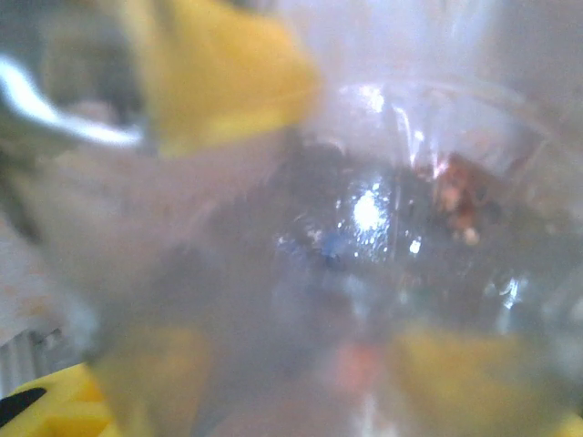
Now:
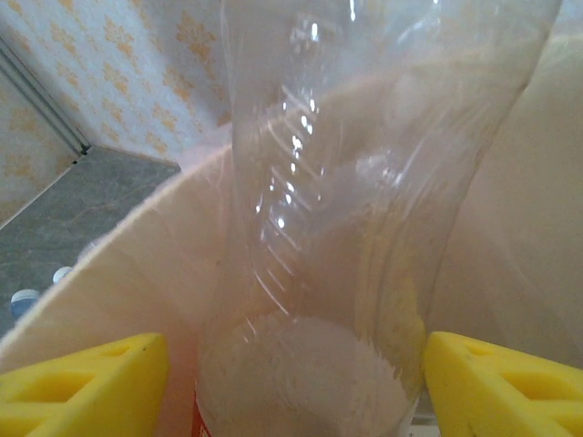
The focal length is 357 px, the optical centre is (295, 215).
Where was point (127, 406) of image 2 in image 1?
on the gripper
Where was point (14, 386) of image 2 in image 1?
on the gripper
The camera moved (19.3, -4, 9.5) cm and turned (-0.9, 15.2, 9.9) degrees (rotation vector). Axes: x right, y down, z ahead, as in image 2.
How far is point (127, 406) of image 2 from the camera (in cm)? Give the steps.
Match in image 1: it moves with the camera, so can't triangulate
Depth by eye ≈ 7.2 cm
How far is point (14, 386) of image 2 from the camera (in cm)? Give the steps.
Match in image 1: it moves with the camera, so can't triangulate
Depth by eye ≈ 6.4 cm
